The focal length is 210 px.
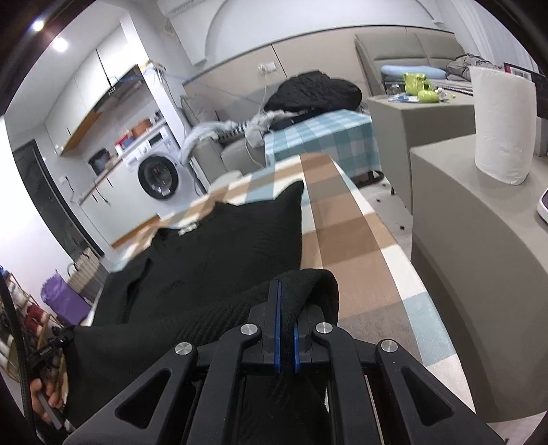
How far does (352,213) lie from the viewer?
28.1 centimetres

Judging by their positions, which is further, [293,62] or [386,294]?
[293,62]

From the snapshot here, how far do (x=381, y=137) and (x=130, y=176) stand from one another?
256.7cm

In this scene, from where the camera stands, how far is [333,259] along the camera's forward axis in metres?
0.233

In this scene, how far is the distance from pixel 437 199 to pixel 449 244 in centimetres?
6.4

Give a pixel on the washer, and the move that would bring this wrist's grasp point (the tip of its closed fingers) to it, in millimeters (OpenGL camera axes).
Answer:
(159, 176), offset (-1408, 731, -1896)

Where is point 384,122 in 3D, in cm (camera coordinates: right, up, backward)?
(38.4, 44.4, -66.1)

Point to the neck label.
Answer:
[188,228]

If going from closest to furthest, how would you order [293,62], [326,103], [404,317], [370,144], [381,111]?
[404,317], [381,111], [370,144], [326,103], [293,62]

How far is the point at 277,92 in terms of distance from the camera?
1661 mm

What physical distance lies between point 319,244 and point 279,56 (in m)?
2.723

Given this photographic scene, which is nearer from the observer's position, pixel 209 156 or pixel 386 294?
pixel 386 294

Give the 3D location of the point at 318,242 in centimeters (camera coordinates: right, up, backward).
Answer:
(4.2, -0.6, -26.2)

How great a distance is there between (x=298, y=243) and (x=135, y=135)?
2586mm

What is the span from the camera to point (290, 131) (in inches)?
54.37

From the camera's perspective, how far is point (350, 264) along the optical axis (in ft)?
0.721

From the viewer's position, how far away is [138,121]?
2030 mm

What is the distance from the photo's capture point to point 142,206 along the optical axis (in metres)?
2.227

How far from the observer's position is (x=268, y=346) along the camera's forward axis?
7.3 centimetres
